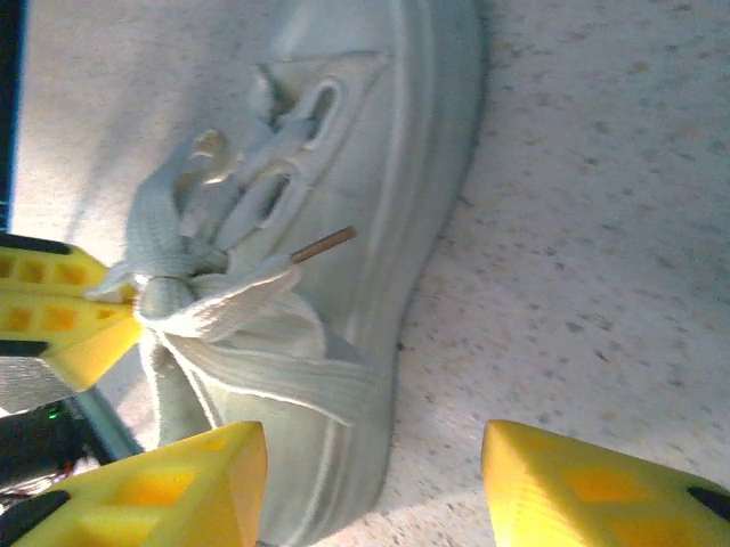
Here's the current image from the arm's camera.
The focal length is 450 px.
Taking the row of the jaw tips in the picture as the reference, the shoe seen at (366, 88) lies above it.
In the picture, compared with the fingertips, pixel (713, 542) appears lower.
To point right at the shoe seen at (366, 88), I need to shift 0 cm left and 6 cm up.
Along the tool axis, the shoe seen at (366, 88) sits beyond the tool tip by 8 cm.
